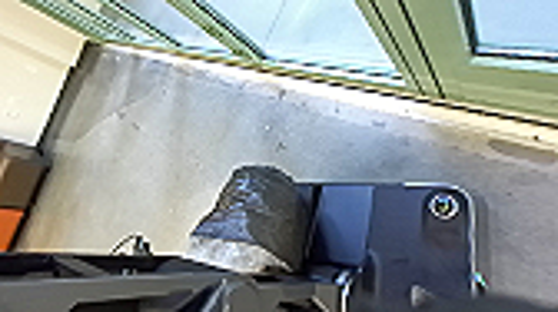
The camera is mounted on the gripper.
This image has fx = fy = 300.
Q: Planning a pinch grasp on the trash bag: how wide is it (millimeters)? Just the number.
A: 239
